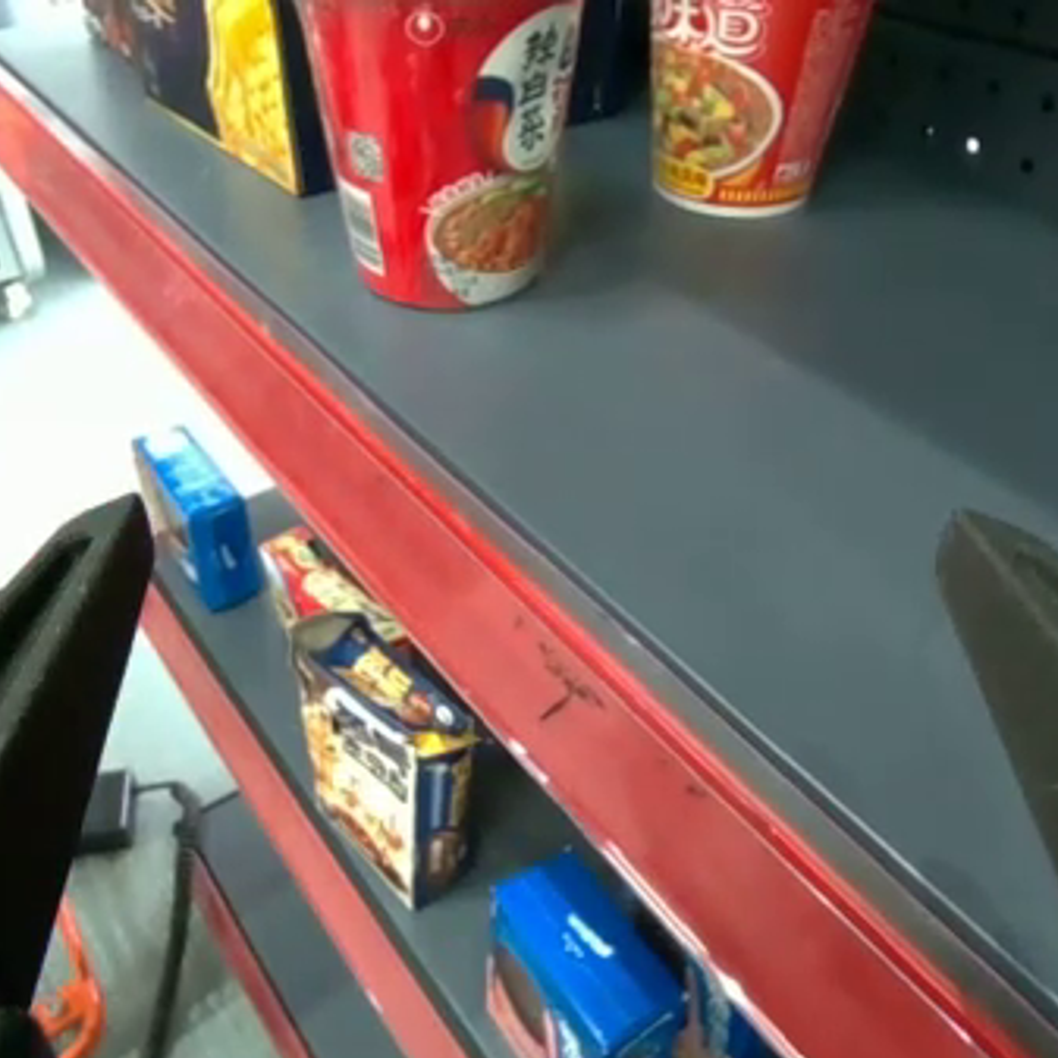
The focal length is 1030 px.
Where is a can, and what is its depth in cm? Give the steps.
Position in the image: (751, 58)
Opposite edges: (654, 108), (836, 108)
Size in pixels = 836 - 654 = 182 px
Real size ≈ 7.3 cm
Depth = focal length * real size / size in pixels = 1030 * 7.3 / 182 = 41.3 cm
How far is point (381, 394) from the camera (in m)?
0.342
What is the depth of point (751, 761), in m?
0.242
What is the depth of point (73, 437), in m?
1.733
